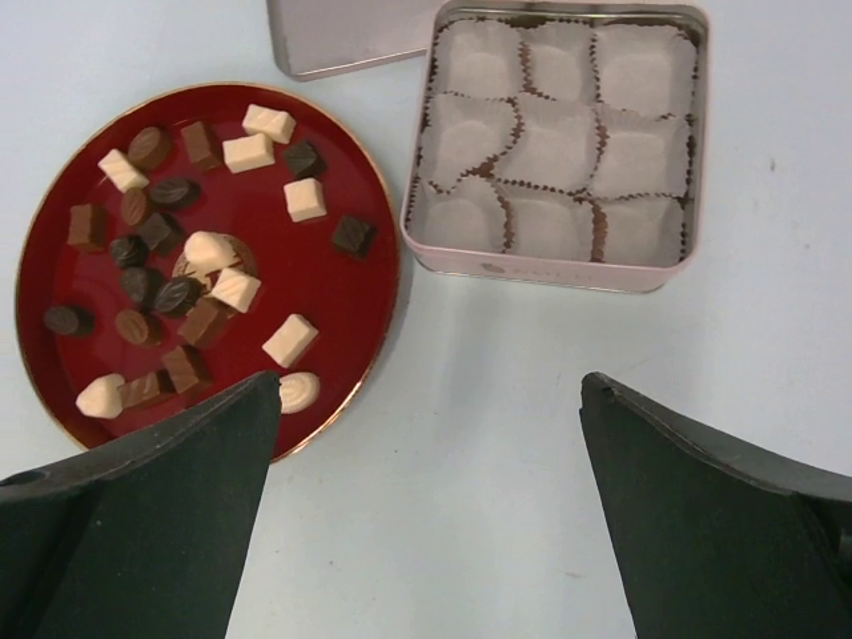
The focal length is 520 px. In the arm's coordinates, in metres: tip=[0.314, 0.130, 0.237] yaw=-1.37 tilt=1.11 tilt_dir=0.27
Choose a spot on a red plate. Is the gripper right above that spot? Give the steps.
Red plate: pixel (349, 300)
Where the gripper would land: (476, 413)
Error right in the picture ≈ -0.090 m
Error up in the picture ≈ 0.083 m
Picture right, in the arm's axes = (cos(yaw), sin(yaw)) = (cos(-1.37), sin(-1.37)) = (0.199, -0.980)
Picture up, in the arm's axes = (-sin(yaw), cos(yaw)) = (0.980, 0.199)
Move = error right × picture right + error up × picture up = -0.090 × (0.199, -0.980) + 0.083 × (0.980, 0.199) = (0.063, 0.105) m
Target = tip + move = (0.314, 0.130) + (0.063, 0.105) = (0.377, 0.235) m
Length of the move = √(0.063² + 0.105²) = 0.122 m
Lined up (within 0.02 m)? 0.122 ≥ 0.02, so no
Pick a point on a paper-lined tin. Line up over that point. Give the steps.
Paper-lined tin: pixel (533, 268)
Where the gripper would land: (476, 413)
Error right in the picture ≈ 0.041 m
Error up in the picture ≈ 0.090 m
Picture right, in the arm's axes = (cos(yaw), sin(yaw)) = (cos(-1.37), sin(-1.37)) = (0.199, -0.980)
Picture up, in the arm's axes = (-sin(yaw), cos(yaw)) = (0.980, 0.199)
Move = error right × picture right + error up × picture up = 0.041 × (0.199, -0.980) + 0.090 × (0.980, 0.199) = (0.096, -0.022) m
Target = tip + move = (0.314, 0.130) + (0.096, -0.022) = (0.410, 0.108) m
Length of the move = √(0.096² + (-0.022)²) = 0.098 m
Lined up already (within 0.02 m)? 0.098 ≥ 0.02, so no
